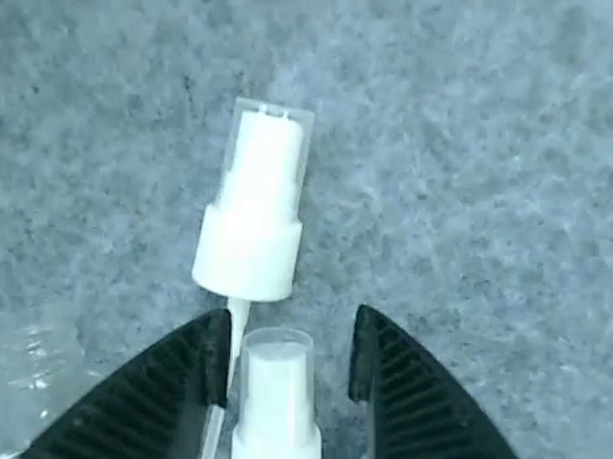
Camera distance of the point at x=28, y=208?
5.7 inches.
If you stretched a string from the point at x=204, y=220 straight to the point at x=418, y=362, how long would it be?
2.2 inches.
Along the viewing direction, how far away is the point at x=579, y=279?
5.6 inches.
